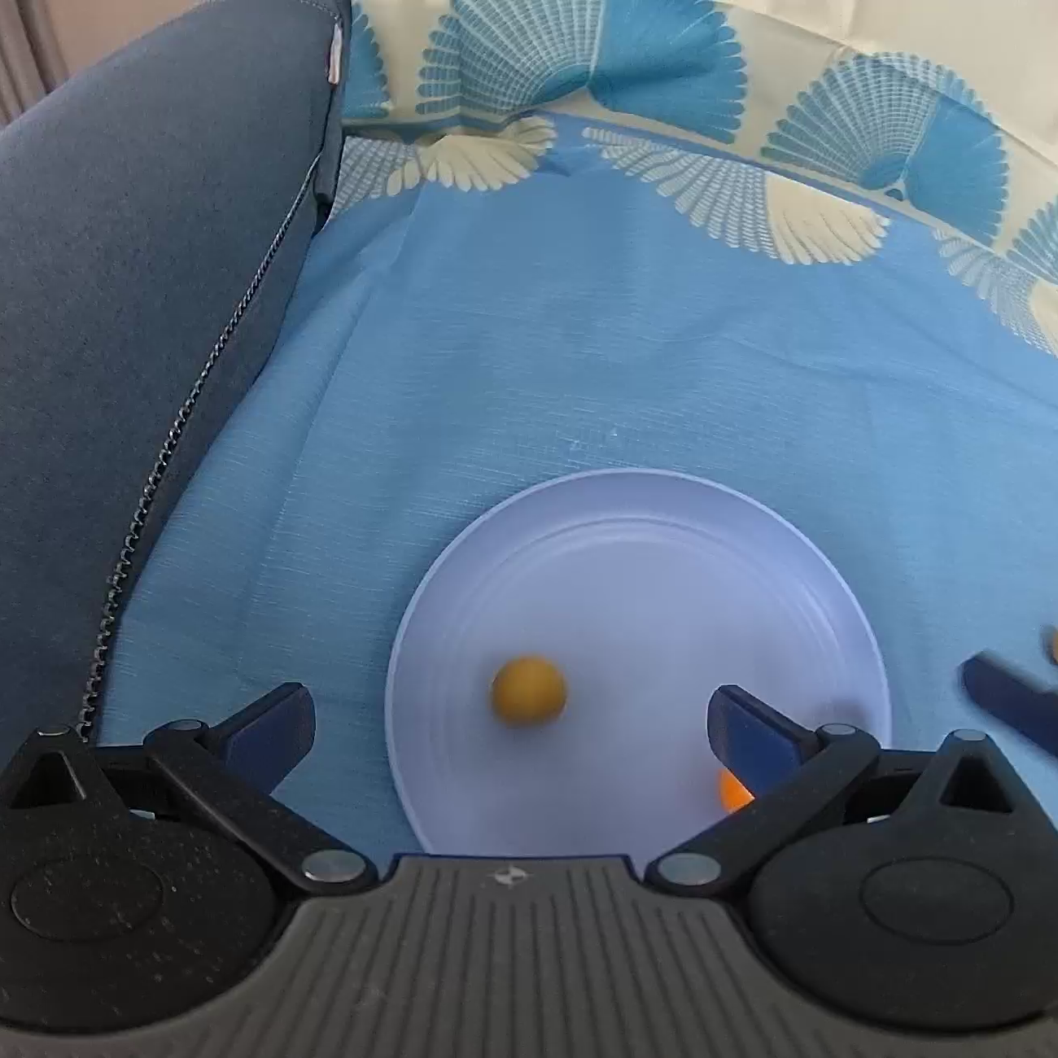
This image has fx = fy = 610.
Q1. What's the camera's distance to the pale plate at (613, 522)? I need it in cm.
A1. 25.2 centimetres

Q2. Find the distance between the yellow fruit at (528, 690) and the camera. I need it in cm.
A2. 21.0 centimetres

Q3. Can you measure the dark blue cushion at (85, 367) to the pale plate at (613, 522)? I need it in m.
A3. 0.222 metres

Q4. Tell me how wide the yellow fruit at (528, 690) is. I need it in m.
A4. 0.028 metres

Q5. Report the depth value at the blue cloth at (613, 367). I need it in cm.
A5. 30.9 centimetres

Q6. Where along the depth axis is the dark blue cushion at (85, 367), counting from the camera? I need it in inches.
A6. 6.9 inches

